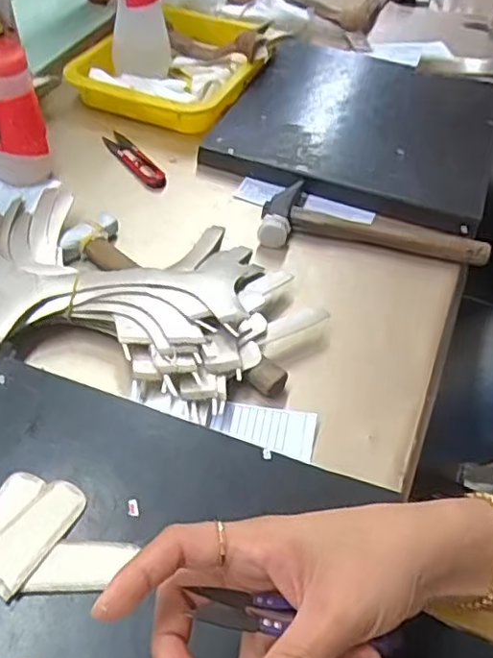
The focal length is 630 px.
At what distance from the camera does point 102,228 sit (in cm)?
58.0

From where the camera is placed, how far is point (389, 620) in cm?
25.3

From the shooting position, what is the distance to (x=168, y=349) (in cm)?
46.3

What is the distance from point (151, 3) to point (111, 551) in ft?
2.042

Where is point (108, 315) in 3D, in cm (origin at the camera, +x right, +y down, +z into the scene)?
(-10.9, -1.0, 49.3)

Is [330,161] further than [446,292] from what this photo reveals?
Yes

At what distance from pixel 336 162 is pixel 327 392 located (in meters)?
0.284

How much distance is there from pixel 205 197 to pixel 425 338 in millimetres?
265

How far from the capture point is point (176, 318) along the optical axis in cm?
48.1

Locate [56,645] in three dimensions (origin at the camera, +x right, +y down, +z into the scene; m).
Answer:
(-0.105, 0.175, 0.330)

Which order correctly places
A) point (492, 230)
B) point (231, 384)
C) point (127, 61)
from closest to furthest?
point (231, 384)
point (127, 61)
point (492, 230)

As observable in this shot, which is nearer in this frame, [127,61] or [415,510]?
[415,510]

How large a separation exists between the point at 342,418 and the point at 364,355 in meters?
0.080

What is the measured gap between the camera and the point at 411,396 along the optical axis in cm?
51.8

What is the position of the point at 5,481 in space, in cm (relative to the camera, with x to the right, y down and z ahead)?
(-15.6, 9.9, 39.1)

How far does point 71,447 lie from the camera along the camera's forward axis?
0.422 metres

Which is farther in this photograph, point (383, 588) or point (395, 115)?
point (395, 115)

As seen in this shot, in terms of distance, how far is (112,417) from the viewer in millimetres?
438

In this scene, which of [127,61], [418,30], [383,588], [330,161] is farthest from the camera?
[418,30]

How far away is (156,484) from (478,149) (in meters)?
0.566

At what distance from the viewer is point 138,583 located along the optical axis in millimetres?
244

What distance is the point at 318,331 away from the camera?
21.07 inches

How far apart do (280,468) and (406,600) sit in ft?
0.576
